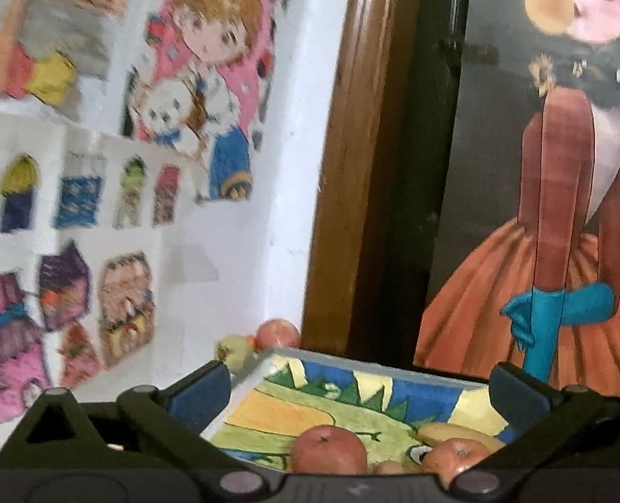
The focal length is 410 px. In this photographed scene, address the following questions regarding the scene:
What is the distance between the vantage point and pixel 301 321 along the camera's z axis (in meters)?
0.658

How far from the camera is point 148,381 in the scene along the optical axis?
16.08 inches

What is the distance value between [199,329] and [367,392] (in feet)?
0.781

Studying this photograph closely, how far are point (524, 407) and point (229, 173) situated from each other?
460 millimetres

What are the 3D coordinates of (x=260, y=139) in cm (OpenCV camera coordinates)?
(-7.2, -15.8, 55.7)

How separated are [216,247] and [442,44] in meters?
0.613

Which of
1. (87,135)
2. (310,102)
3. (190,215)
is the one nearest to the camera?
(87,135)

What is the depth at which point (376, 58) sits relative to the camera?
56.7 cm

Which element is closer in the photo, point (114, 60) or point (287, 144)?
point (114, 60)

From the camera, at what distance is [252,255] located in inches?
23.95

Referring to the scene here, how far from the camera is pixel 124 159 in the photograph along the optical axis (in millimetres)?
332

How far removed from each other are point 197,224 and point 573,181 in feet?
2.283

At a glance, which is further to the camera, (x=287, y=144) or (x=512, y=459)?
(x=287, y=144)

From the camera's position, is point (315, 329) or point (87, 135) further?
point (315, 329)

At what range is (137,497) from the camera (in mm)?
52

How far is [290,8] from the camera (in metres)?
0.533

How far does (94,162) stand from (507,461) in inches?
13.55

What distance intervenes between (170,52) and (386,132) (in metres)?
0.397

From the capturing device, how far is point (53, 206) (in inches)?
10.46

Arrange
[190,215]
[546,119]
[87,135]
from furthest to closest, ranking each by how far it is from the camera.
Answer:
[546,119]
[190,215]
[87,135]

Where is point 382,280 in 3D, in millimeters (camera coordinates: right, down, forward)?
(149, 60, 823)

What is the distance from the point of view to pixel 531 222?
71.2cm

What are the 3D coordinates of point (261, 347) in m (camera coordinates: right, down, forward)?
(-0.074, 0.141, 0.586)
